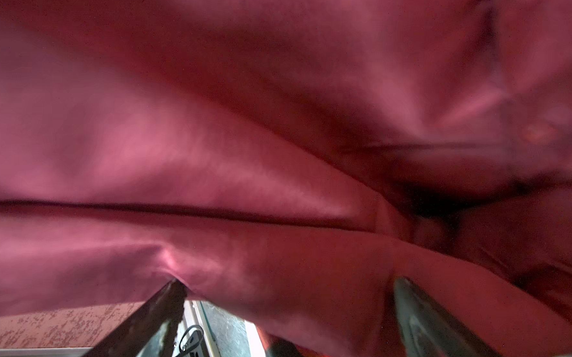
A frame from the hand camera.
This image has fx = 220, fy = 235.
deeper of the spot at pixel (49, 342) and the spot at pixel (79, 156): the spot at pixel (49, 342)
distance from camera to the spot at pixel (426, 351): 8 centimetres
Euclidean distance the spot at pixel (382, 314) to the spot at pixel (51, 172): 13 centimetres
